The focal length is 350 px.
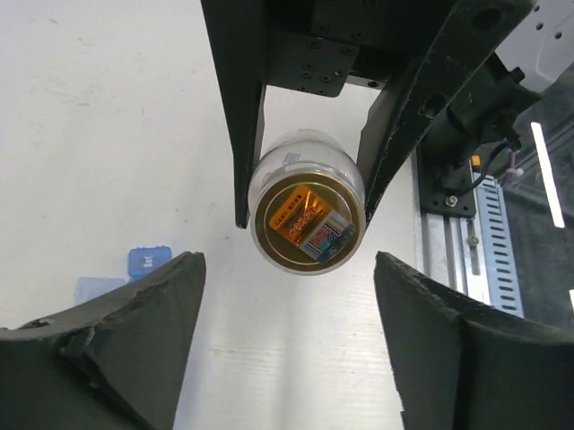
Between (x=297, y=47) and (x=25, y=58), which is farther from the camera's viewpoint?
(x=25, y=58)

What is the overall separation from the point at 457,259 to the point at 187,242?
308 mm

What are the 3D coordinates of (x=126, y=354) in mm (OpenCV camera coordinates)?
(-37, 32, 81)

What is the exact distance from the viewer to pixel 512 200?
45.7 centimetres

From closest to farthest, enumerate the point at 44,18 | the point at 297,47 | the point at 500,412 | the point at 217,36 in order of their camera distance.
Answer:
1. the point at 500,412
2. the point at 217,36
3. the point at 297,47
4. the point at 44,18

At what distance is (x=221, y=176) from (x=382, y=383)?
0.905 feet

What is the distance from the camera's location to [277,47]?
15.3 cm

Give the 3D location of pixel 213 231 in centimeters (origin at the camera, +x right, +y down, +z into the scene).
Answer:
(-8.0, 1.4, 37.7)

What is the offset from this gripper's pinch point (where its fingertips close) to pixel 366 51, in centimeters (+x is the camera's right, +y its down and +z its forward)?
(3.7, -9.7, 1.6)

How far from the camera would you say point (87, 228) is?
35.8 centimetres

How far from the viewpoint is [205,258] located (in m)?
0.36

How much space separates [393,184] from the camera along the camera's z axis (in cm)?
43.8

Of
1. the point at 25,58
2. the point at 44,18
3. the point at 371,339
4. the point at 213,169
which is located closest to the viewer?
the point at 371,339

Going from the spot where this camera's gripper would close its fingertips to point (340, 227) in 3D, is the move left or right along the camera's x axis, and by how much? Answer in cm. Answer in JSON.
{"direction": "right", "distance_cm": 1.8}

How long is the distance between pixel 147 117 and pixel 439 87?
382mm

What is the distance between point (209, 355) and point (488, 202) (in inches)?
15.15

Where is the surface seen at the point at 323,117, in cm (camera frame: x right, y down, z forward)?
(4.8, -13.3, 46.5)

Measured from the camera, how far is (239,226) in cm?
17.7

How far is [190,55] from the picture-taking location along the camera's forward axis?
47.6 cm

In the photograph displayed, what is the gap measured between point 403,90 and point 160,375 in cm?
12.6

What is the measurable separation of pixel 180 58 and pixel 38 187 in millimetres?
242

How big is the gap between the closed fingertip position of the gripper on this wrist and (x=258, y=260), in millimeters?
226

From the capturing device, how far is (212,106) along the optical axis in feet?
1.46

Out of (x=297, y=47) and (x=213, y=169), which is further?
(x=213, y=169)

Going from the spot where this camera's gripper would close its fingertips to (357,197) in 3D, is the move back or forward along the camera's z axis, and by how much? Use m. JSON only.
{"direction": "back", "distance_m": 0.030}

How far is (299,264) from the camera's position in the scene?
126mm
